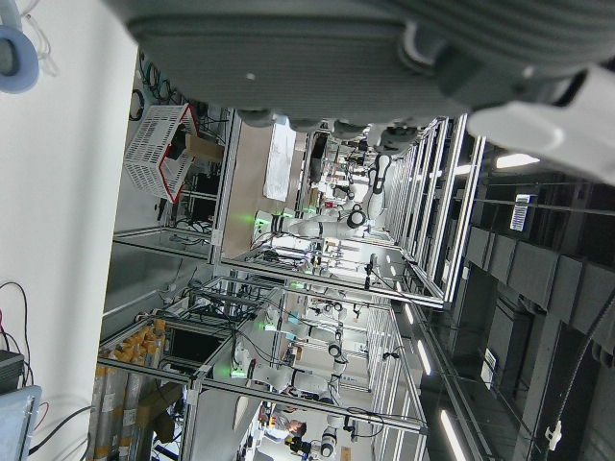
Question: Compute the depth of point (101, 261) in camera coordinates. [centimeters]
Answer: about 104 centimeters

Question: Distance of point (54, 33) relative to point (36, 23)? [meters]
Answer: about 0.04 meters

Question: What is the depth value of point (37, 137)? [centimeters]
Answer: about 87 centimeters

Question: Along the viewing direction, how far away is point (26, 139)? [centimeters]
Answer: about 86 centimeters

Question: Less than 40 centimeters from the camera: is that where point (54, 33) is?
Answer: no

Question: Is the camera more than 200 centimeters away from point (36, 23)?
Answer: no

